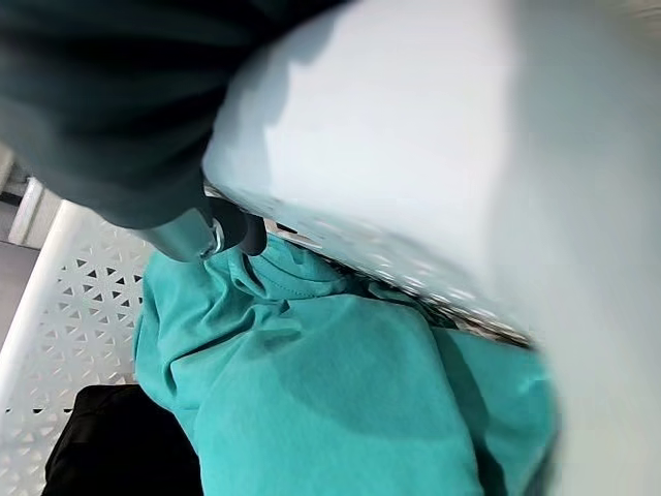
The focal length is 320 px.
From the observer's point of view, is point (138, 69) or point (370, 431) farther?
point (370, 431)

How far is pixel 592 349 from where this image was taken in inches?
1.71

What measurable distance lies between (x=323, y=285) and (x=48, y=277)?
185mm

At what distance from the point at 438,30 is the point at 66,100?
0.05 metres

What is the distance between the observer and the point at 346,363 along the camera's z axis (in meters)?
0.10

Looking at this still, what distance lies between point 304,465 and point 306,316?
4.7 cm

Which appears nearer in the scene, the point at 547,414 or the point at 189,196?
the point at 189,196

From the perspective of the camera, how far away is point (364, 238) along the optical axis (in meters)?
0.06

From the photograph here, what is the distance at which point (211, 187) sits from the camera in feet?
0.23

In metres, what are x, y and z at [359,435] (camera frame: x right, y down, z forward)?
(0.013, 0.049, 0.093)

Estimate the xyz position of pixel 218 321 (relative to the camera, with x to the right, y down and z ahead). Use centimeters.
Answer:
(-4.1, 2.5, 13.9)

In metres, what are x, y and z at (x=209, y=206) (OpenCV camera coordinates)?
(-0.024, -0.013, 0.076)

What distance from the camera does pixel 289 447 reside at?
95mm

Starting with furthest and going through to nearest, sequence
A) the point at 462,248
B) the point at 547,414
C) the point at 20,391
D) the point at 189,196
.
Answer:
the point at 20,391, the point at 547,414, the point at 189,196, the point at 462,248

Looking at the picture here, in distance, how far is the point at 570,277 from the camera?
0.133ft

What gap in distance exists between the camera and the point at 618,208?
0.121ft

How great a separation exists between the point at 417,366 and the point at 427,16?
0.297 feet

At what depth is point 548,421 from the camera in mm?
88

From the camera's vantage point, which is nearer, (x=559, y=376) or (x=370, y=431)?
(x=559, y=376)

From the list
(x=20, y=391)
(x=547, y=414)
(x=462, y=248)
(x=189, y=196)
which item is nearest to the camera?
(x=462, y=248)

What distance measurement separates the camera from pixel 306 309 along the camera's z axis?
0.12 m

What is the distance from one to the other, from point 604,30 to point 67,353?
0.28 metres
